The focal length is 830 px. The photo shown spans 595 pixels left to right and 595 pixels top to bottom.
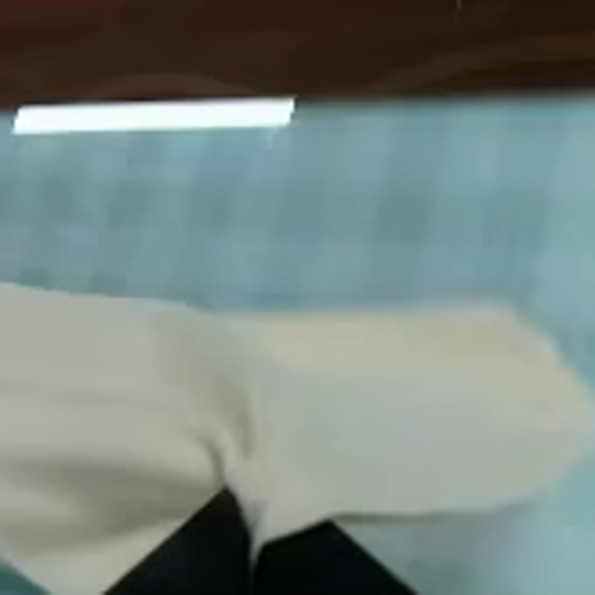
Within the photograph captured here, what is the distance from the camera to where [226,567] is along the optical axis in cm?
14.0

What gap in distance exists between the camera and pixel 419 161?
55.4 cm

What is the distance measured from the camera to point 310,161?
0.59 m

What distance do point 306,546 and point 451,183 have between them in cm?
42.1

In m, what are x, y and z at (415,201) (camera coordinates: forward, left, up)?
(0.551, -0.076, 0.062)

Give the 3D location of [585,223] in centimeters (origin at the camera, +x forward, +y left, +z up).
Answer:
(50.3, -16.9, 4.3)

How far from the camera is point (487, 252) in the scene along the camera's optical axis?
1.715ft

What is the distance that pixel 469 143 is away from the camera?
54.2cm

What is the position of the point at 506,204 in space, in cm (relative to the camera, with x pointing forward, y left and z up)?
(52.6, -12.8, 5.7)

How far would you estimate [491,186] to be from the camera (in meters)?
0.53

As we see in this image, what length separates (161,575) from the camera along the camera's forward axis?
0.13 meters

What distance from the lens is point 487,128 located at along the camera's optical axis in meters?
0.54

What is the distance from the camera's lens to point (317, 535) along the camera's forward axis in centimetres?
15.7

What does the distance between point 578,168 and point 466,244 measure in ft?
0.26
